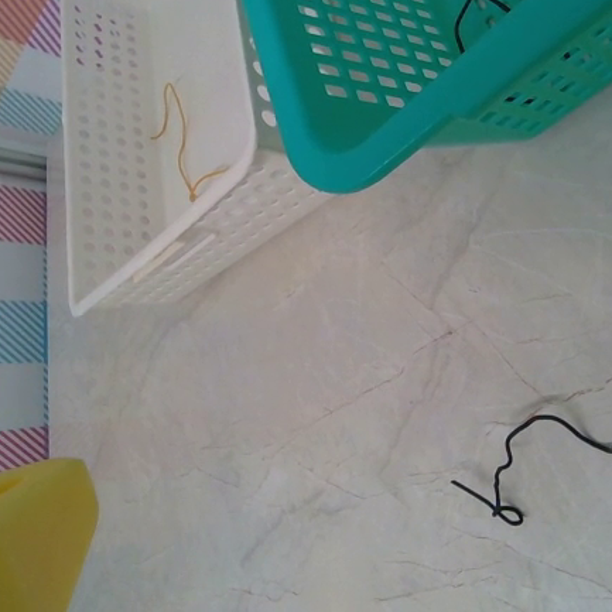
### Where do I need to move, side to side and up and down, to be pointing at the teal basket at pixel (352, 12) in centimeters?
left 0.5 cm, then up 6.9 cm

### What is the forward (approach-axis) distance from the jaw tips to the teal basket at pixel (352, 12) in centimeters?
19.1 cm

